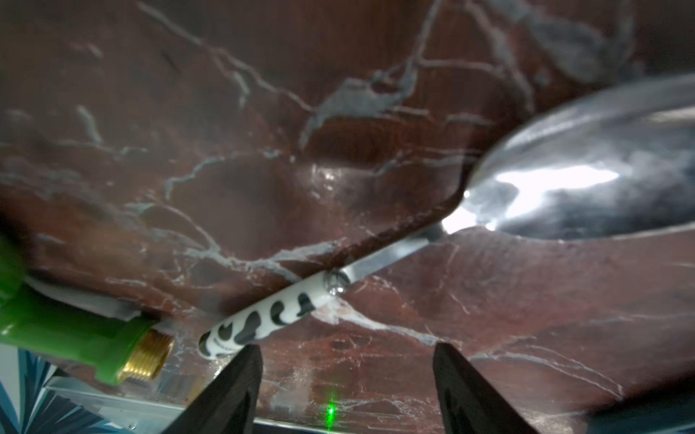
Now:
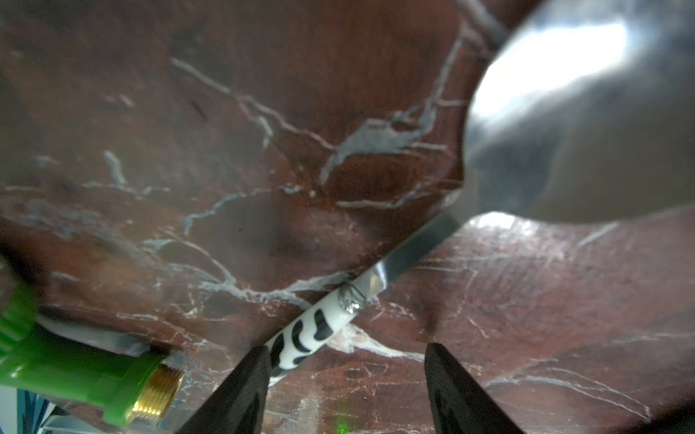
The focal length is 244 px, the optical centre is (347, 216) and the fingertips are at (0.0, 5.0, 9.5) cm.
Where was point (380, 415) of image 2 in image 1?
[366, 386]
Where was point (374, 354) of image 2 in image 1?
[359, 326]
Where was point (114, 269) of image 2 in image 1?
[99, 232]
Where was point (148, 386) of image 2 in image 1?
[138, 349]
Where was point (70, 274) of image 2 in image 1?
[55, 236]
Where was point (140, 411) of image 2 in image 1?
[131, 371]
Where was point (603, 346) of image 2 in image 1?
[581, 325]
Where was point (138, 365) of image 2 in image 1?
[129, 329]
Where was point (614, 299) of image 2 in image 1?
[593, 278]
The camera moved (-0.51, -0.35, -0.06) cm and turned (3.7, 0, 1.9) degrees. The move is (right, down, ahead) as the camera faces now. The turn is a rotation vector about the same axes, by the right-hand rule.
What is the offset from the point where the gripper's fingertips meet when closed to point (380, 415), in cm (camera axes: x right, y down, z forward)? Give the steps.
In image 1: (366, 386)
Lens distortion: small
Without the rotation = (366, 386) rotated by (-3.7, 0, -1.9) degrees = (373, 410)
Disparity in x = 373 − 380 = -7 px, too small to triangulate
Depth ≈ 15.7 cm
Right of the camera ≈ 2.2 cm
Down from the camera ≈ 12.1 cm
From the fingertips = (right, down, depth) − fingertips = (2.2, 12.1, 15.7) − (0.0, 5.0, 9.5) = (2.2, 7.1, 6.2) cm
If I closed now, would that point be between the fingertips? no
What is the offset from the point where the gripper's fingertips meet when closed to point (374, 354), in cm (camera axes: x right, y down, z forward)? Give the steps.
In image 1: (359, 326)
Lens distortion: small
Without the rotation = (359, 326) rotated by (-3.7, 0, -1.9) degrees = (363, 345)
Disparity in x = 363 − 374 = -11 px
Pixels from centre = 363 − 347 = 16 px
Depth = (focal length × move right − pixels from centre × move ahead) ÷ disparity = (244 × (-0.51) − 16 × (-0.06)) ÷ (-11) = (-124.44 − (-0.96)) ÷ (-11) = -123.48 ÷ (-11) = 11.2 cm
Right of the camera ≈ 1.3 cm
Down from the camera ≈ 5.9 cm
From the fingertips = (right, down, depth) − fingertips = (1.3, 5.9, 11.2) − (0.0, 5.0, 9.5) = (1.3, 0.9, 1.7) cm
If I closed now, would that point be between the fingertips? maybe
